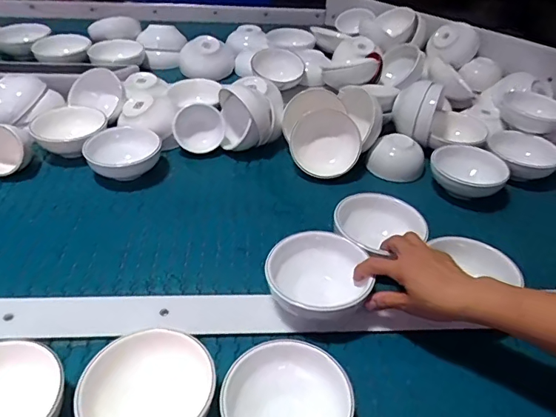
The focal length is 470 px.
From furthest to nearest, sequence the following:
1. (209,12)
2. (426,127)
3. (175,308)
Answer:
(209,12) → (426,127) → (175,308)

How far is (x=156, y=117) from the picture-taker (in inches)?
31.38

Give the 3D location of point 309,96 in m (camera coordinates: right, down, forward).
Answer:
(0.055, -0.192, 0.800)

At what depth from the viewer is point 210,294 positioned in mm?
565

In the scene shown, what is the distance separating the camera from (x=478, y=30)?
1.01m

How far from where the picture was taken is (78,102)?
842 millimetres

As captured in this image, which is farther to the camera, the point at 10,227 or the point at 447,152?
the point at 447,152

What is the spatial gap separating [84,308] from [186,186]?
25.2cm

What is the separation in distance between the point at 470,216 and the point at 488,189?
4.8cm

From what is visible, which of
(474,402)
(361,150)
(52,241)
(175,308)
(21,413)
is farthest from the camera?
(361,150)

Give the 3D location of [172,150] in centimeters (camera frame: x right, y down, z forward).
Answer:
(-17.7, -9.7, 78.6)

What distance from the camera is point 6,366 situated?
431 millimetres

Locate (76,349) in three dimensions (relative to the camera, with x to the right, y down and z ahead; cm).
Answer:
(-21.2, 14.8, 50.6)

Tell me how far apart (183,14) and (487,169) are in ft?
2.87

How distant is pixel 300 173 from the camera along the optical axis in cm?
75.5

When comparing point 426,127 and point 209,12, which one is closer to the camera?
point 426,127

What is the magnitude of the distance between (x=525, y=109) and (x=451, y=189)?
0.805 feet

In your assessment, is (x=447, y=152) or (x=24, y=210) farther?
(x=447, y=152)

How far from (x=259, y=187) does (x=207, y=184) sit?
8.1 centimetres

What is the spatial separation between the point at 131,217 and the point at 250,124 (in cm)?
23.6

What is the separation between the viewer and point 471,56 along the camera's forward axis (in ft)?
3.46

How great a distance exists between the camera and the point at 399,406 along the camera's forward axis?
0.47 metres

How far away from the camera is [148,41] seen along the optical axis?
1006 mm
